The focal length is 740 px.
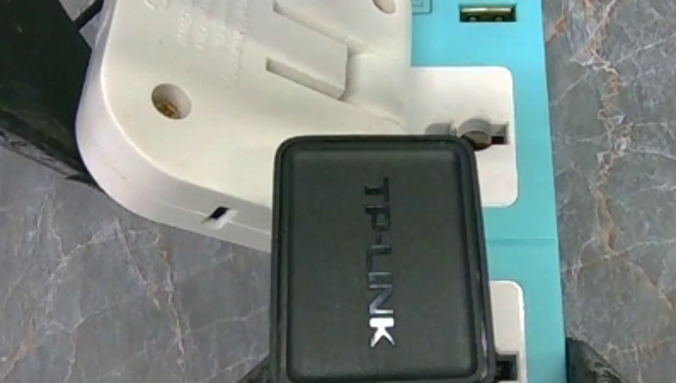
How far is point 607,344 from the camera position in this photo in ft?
0.563

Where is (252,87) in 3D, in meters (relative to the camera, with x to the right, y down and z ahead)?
(-0.013, -0.017, 0.126)

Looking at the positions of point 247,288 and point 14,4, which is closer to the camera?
point 14,4

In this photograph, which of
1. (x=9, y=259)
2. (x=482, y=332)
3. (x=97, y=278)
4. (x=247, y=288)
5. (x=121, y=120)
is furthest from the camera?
(x=9, y=259)

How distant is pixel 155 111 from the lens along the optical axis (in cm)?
11.5

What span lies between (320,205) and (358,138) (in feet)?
0.036

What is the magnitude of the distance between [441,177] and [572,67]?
118 mm

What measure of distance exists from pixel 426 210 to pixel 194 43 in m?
0.053

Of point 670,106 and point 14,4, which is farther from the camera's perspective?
point 670,106

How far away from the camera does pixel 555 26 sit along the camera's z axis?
200 millimetres

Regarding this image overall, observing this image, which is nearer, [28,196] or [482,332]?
[482,332]

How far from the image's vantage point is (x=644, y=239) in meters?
0.174

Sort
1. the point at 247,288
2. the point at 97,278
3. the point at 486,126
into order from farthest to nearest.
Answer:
the point at 97,278
the point at 247,288
the point at 486,126

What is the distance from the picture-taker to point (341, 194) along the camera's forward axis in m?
0.093

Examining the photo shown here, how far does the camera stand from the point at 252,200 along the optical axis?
0.385 feet

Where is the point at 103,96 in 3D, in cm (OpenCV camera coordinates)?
(-3.3, -1.3, 11.2)

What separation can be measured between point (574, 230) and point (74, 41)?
4.72 inches

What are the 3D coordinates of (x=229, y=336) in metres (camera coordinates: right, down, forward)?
(-0.032, 0.043, 0.224)

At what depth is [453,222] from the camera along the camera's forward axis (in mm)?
90

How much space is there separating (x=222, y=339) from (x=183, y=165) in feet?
0.396

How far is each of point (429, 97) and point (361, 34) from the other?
0.067 feet

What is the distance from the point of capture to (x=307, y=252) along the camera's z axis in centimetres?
8.9

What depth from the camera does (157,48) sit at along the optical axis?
12.0 cm
